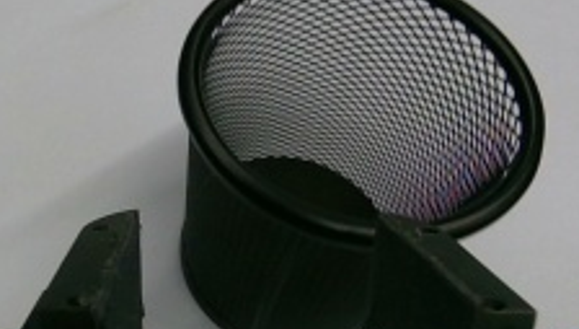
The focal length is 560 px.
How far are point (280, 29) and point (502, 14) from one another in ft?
0.653

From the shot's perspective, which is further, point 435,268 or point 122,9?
point 122,9

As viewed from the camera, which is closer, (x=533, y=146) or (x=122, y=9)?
(x=533, y=146)

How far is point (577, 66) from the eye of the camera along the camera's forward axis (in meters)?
0.318

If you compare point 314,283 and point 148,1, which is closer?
point 314,283

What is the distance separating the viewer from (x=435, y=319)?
81mm

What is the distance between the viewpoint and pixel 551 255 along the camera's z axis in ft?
0.819

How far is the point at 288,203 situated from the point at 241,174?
0.48 inches

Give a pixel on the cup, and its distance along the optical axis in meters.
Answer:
(283, 270), 0.147 meters

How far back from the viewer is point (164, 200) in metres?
0.231

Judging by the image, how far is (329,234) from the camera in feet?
0.413

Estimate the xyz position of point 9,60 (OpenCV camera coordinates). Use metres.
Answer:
(-0.135, -0.050, 0.259)

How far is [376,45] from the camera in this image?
18.7cm

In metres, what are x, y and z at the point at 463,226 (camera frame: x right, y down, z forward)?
(0.040, 0.015, 0.138)

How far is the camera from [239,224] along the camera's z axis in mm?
140

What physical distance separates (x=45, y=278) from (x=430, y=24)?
0.525 ft

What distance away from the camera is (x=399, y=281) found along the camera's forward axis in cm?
9.2

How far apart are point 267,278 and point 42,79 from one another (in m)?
0.167
